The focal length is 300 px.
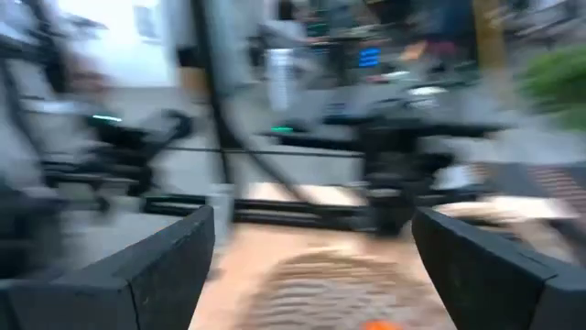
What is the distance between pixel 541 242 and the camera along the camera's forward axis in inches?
19.86

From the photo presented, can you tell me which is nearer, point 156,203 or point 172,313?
point 172,313

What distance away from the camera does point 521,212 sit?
684mm

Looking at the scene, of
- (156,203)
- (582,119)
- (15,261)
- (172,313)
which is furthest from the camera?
(156,203)

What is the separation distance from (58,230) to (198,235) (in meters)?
0.695

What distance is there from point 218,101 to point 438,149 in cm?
40.1

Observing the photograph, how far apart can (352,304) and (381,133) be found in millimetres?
269

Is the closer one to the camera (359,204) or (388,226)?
(388,226)

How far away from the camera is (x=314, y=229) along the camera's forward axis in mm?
681

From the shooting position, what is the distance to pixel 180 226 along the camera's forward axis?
85mm

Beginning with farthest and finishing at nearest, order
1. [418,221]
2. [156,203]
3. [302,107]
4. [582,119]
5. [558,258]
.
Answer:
[302,107], [156,203], [558,258], [582,119], [418,221]

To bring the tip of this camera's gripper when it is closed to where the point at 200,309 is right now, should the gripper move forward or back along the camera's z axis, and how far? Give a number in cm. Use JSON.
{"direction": "forward", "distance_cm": 39.6}

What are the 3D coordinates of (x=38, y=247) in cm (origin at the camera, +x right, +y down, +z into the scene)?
(-49.9, 16.1, 57.9)

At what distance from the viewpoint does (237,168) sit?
2.151 ft

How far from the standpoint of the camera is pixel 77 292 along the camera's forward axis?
4.5 cm

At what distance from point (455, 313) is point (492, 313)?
0.048 feet

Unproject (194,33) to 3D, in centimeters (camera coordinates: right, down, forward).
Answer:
(-17.3, -23.6, 52.4)

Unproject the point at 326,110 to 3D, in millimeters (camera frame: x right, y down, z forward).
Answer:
(130, -211, 1122)

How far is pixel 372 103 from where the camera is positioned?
1089 millimetres

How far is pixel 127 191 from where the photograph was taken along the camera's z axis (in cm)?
61.9

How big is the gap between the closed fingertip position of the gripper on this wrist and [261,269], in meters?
0.509

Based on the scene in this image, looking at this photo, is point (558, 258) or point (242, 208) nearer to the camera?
point (558, 258)

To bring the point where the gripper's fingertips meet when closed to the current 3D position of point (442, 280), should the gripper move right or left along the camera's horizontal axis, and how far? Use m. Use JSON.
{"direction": "right", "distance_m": 0.035}

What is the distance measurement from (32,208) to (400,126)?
2.326 ft

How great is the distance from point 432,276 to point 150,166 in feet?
2.267

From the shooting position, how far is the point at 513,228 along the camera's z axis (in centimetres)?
62.8

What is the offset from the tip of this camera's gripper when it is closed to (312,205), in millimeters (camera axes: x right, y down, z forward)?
(38, 74, 588)
